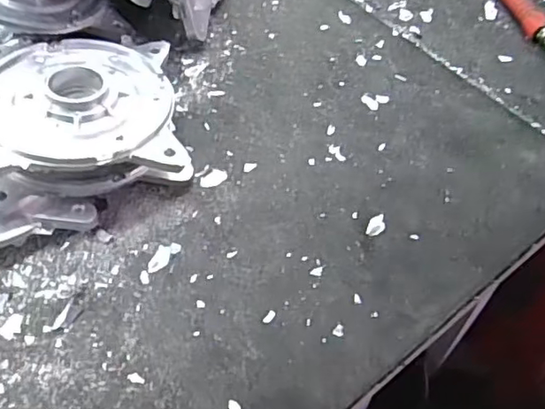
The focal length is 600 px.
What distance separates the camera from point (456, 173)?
455 mm

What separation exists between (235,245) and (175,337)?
0.253ft

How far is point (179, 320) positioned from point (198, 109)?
0.19 m

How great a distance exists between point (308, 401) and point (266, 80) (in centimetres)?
27.2

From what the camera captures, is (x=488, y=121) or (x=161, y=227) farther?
(x=488, y=121)

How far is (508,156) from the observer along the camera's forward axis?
18.17 inches

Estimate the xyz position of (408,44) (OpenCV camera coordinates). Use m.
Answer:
(0.122, -0.143, 0.532)

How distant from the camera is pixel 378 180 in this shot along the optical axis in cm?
45.4

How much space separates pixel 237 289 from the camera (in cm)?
40.8

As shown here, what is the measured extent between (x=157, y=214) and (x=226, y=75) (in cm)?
14.8

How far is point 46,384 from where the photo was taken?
37.3 cm

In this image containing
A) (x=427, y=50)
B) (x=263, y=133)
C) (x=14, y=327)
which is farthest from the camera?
(x=427, y=50)

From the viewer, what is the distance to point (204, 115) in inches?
19.39

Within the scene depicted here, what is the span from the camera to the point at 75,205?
1.398ft

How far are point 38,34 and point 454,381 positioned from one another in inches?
30.16

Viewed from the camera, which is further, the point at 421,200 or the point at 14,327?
the point at 421,200

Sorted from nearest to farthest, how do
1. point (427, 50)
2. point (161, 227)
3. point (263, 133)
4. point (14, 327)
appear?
point (14, 327) < point (161, 227) < point (263, 133) < point (427, 50)

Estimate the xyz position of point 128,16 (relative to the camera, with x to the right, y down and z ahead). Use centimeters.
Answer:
(-13.2, -17.2, 54.3)

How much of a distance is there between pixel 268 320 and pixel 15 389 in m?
0.16

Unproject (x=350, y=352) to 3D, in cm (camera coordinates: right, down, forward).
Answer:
(5.0, 9.4, 38.3)

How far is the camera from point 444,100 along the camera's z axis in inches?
19.53

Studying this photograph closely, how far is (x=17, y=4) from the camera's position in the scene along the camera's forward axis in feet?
1.61

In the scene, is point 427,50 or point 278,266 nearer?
point 278,266
